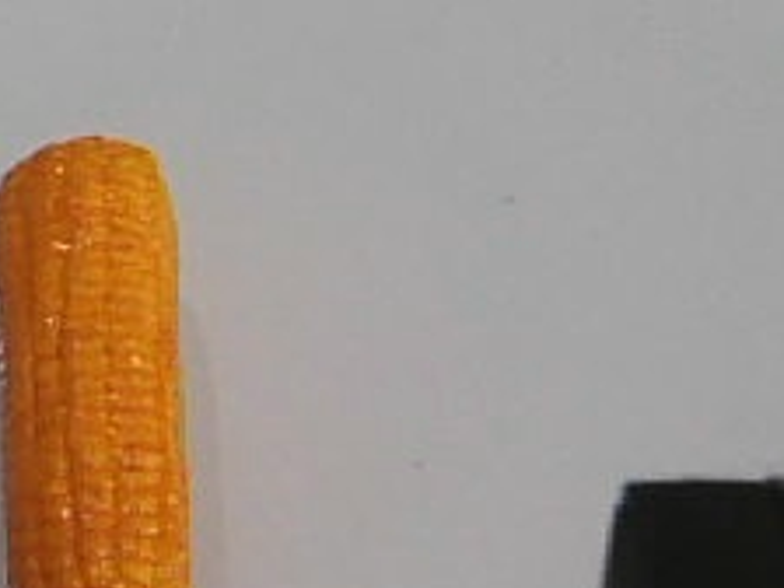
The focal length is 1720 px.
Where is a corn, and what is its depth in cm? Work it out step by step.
Location: (85, 218)
Endpoints: (5, 441), (183, 433)
Size in pixels = √((183 − 5)² + (441 − 433)²) = 178 px
Physical size ≈ 3.8 cm
Distance = focal length × physical size / size in pixels = 1720 × 3.8 / 178 = 36.7 cm
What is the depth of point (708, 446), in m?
0.417
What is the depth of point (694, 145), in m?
0.473
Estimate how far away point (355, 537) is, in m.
0.395
